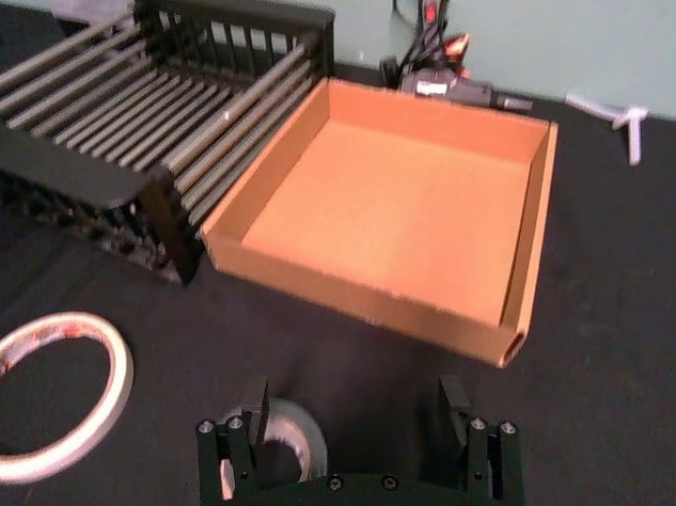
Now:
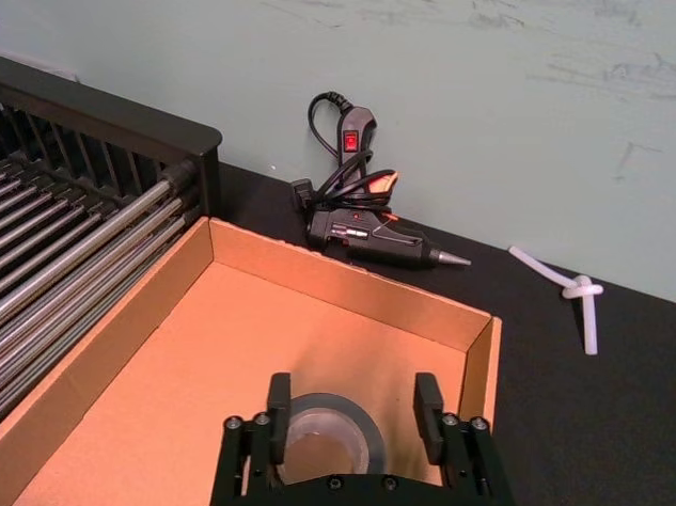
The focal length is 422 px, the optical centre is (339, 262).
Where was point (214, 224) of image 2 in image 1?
[331, 84]
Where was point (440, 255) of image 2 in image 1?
[506, 101]
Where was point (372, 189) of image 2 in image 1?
[448, 51]
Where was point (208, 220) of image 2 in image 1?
[327, 80]
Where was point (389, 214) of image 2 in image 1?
[463, 70]
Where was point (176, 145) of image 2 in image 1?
[304, 22]
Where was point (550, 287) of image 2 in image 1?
[600, 124]
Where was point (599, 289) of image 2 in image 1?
[644, 113]
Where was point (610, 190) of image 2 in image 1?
[655, 23]
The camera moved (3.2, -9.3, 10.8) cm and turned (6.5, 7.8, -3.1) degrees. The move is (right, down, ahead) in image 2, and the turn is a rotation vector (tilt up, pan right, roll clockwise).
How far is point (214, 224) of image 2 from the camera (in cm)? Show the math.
Same point in image 1: (331, 84)
Lens distortion: small
Corrected for the turn = (331, 84) rotated by (-6.5, -7.8, 3.1) degrees = (283, 135)
Parallax in y = 135 − 224 = -89 px
Pixels from centre = 135 − 262 = -127 px
Depth = (focal length × move down − pixels from centre × move ahead) ÷ parallax = (422 × (-9.3) − (-127) × 10.8) ÷ (-89) = (-3924.6 − (-1371.6)) ÷ (-89) = -2553 ÷ (-89) = 28.7 cm
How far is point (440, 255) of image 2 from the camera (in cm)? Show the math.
Same point in image 1: (506, 101)
Lens distortion: small
Corrected for the turn = (506, 101) rotated by (-6.5, -7.8, 3.1) degrees = (445, 166)
Parallax in y = 166 − 255 = -89 px
Pixels from centre = 166 − 262 = -96 px
Depth = (focal length × move down − pixels from centre × move ahead) ÷ parallax = (422 × (-9.3) − (-96) × 10.8) ÷ (-89) = (-3924.6 − (-1036.8)) ÷ (-89) = -2887.8 ÷ (-89) = 32.4 cm
